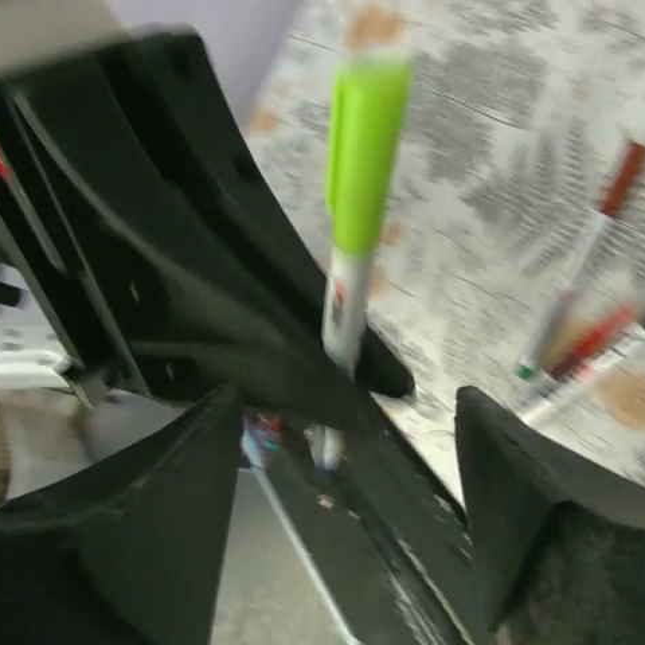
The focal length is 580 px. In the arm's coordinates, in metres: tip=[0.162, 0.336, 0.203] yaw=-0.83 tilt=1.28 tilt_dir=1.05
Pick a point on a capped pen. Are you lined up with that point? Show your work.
Capped pen: at (364, 161)
Spot straight below the gripper: (369, 400)
Error right in the picture ≈ 0.038 m
Error up in the picture ≈ 0.038 m
Picture right, in the arm's axes = (cos(yaw), sin(yaw)) = (cos(-0.83), sin(-0.83)) = (0.675, -0.738)
Picture up, in the arm's axes = (-sin(yaw), cos(yaw)) = (0.738, 0.675)
Move = error right · picture right + error up · picture up = 0.038 · (0.675, -0.738) + 0.038 · (0.738, 0.675) = (0.054, -0.002) m
Goal = tip + move = (0.162, 0.336) + (0.054, -0.002) = (0.216, 0.334) m
Length of the move = √(0.054² + (-0.002)²) = 0.054 m
Lined up (within 0.02 m)? 0.054 ≥ 0.02, so no
